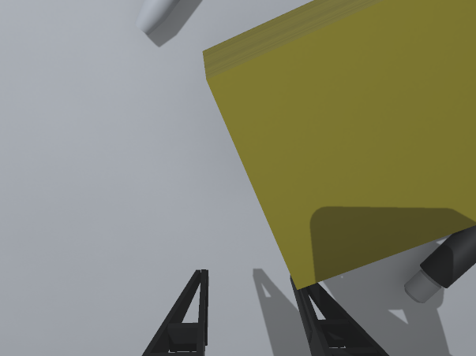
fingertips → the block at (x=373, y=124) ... 0.059 metres
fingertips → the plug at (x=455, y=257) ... 0.103 metres
